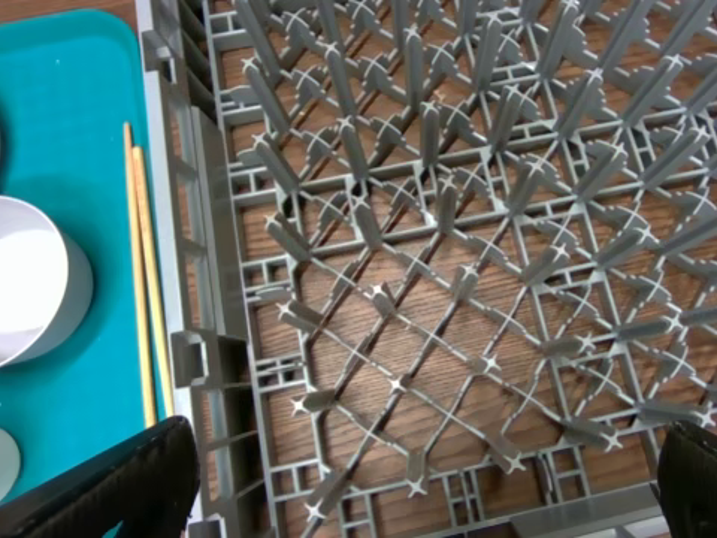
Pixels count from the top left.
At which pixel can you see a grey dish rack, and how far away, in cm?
column 520, row 269, 35.2cm
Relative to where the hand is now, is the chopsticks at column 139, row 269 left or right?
left
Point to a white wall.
I can't tell, because I don't see any white wall.
